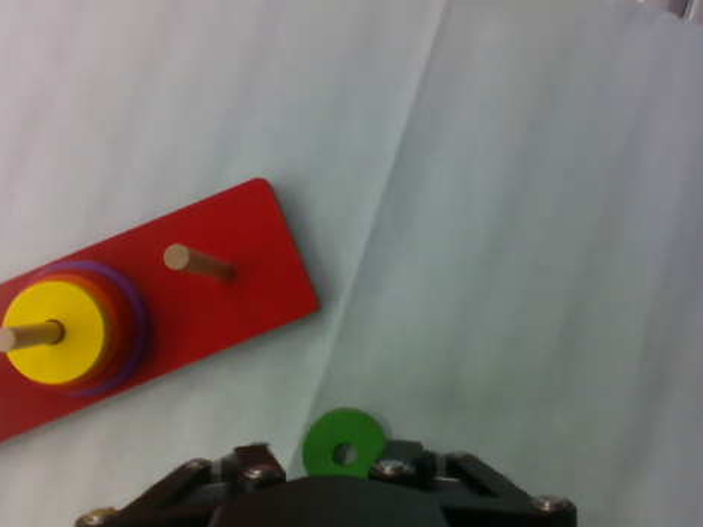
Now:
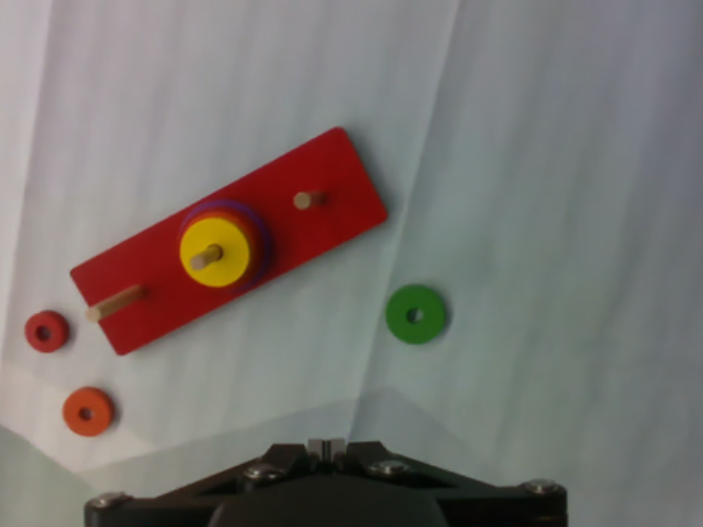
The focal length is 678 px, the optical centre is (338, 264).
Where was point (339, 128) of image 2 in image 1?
[261, 180]
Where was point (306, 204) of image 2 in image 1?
[182, 261]
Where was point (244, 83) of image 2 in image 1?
[142, 111]
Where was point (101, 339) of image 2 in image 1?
out of view
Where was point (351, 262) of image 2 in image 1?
[263, 367]
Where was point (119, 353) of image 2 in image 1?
out of view
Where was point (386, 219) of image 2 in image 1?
[316, 309]
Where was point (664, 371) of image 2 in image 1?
out of view
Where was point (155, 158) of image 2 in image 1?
[8, 200]
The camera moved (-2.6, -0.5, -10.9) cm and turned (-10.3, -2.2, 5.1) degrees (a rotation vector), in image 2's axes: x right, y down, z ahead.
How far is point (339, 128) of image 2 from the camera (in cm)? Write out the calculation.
In image 1: (261, 180)
Lens distortion: small
With the camera's turn undone = (261, 180) rotated by (10.3, 2.2, -5.1) degrees = (272, 59)
Parallax in y = 59 − 128 = -69 px
Pixels from centre = 59 − 264 = -205 px
Depth = (focal length × move down − pixels from centre × move ahead) ÷ parallax = (678 × (-0.5) − (-205) × (-10.9)) ÷ (-69) = (-339 − 2234.5) ÷ (-69) = -2573.5 ÷ (-69) = 37.3 cm
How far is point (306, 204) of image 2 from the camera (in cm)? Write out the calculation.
In image 1: (182, 261)
Lens distortion: small
With the camera's turn undone = (182, 261) rotated by (10.3, 2.2, -5.1) degrees = (202, 151)
Parallax in x = 202 − 306 = -104 px
Pixels from centre = 202 − 338 = -136 px
Depth = (focal length × move right − pixels from centre × move ahead) ÷ parallax = (678 × (-2.6) − (-136) × (-10.9)) ÷ (-104) = (-1762.8 − 1482.4) ÷ (-104) = -3245.2 ÷ (-104) = 31.2 cm
